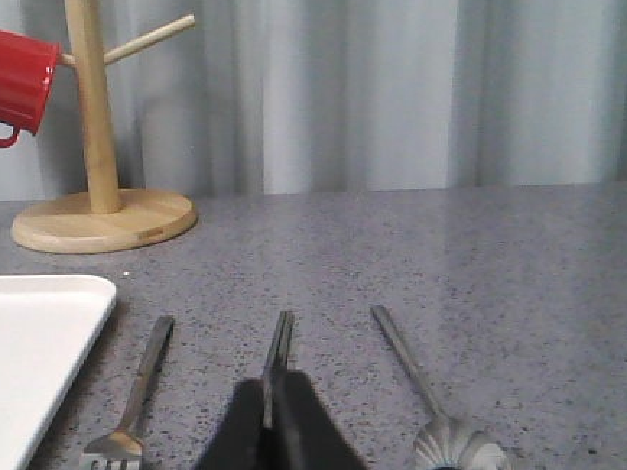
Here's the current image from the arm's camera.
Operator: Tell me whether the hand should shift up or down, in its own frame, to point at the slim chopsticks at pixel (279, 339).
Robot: down
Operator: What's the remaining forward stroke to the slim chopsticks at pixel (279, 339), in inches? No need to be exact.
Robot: 10
